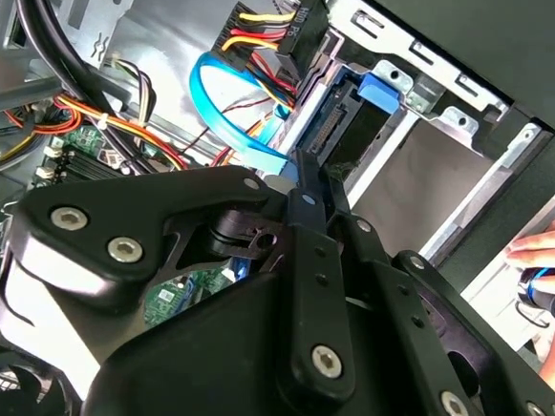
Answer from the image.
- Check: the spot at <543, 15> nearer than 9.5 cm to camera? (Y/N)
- N
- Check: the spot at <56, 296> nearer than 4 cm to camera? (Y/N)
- N
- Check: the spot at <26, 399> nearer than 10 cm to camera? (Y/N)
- N
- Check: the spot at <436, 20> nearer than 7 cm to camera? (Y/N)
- N
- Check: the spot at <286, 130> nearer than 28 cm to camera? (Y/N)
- Y
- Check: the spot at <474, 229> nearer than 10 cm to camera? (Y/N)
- N
